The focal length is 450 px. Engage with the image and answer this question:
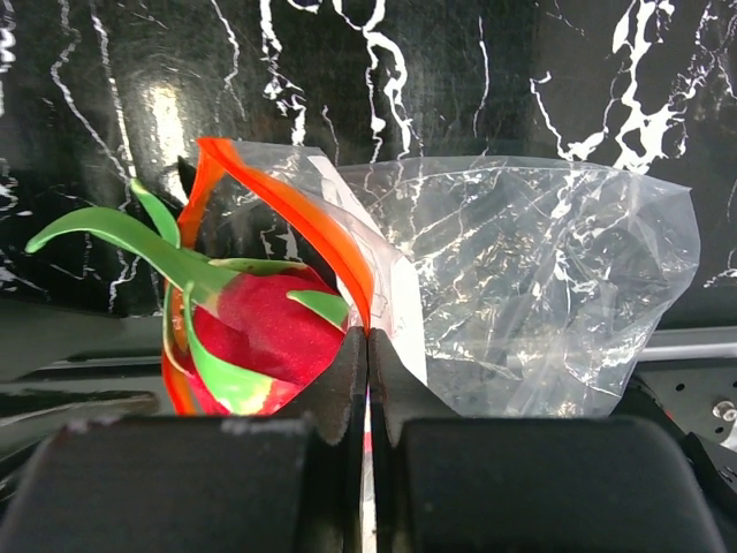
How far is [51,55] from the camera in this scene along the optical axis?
206 millimetres

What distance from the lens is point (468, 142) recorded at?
0.767 ft

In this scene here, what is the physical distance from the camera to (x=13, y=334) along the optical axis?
0.738 ft

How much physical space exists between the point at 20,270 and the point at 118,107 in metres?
0.110

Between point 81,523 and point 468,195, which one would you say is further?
point 468,195

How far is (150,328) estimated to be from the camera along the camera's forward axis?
0.268 m

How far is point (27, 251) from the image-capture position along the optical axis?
24.2 cm

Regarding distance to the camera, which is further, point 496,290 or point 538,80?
point 496,290

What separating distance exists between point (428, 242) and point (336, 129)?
7.9 centimetres

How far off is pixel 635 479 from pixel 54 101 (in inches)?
10.61

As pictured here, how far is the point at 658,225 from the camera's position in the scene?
0.851ft

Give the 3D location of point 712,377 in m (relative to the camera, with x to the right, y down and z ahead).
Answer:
(0.225, 0.063, 0.295)

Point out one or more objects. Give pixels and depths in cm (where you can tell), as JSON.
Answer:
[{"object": "zip-top bag", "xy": [541, 277], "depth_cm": 26.8}, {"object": "dragon fruit toy", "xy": [259, 334], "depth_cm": 19.5}, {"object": "zipper", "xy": [294, 213]}]

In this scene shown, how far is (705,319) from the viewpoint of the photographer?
0.290 meters

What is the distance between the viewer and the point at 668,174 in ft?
0.811

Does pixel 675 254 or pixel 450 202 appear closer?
pixel 450 202

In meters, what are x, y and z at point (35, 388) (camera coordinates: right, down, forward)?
(-0.208, 0.066, 0.274)

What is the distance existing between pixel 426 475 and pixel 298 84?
0.719 feet
